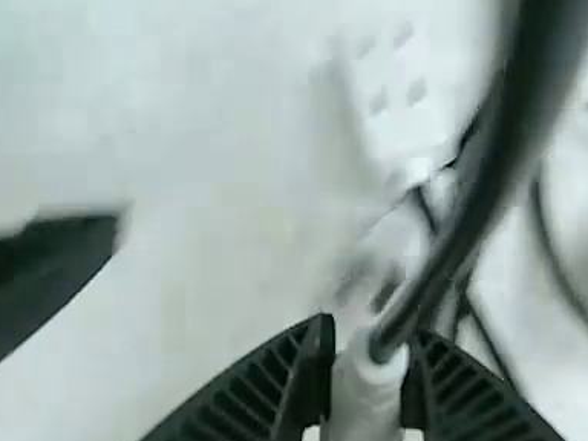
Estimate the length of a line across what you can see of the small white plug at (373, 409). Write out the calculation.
Physical size: about 1.3 cm
Edge pixels: (331, 408), (398, 411)
Size in pixels = sqrt((398 - 331)^2 + (411 - 408)^2) = 67 px
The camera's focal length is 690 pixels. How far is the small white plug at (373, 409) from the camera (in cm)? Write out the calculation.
Distance = focal length * physical size / size in pixels = 690 * 1.3 / 67 = 13.4 cm
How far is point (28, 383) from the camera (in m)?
0.219
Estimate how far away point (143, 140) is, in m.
0.243
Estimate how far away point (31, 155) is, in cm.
24.5
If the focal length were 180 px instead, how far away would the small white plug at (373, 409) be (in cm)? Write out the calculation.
Distance = focal length * physical size / size in pixels = 180 * 1.3 / 67 = 3.5 cm
